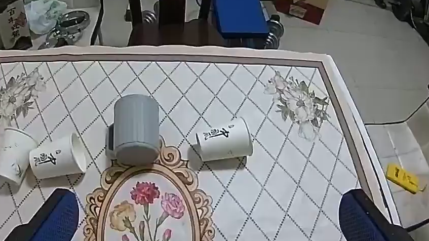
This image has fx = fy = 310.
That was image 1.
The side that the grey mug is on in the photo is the left.
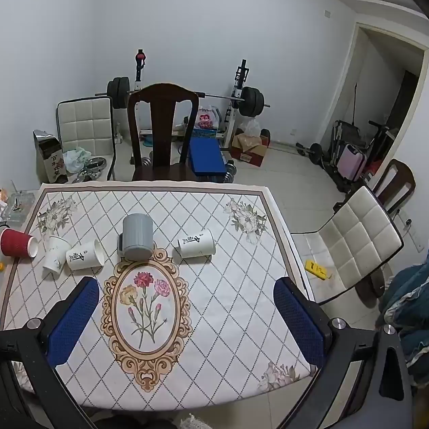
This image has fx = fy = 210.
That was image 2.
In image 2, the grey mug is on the left.
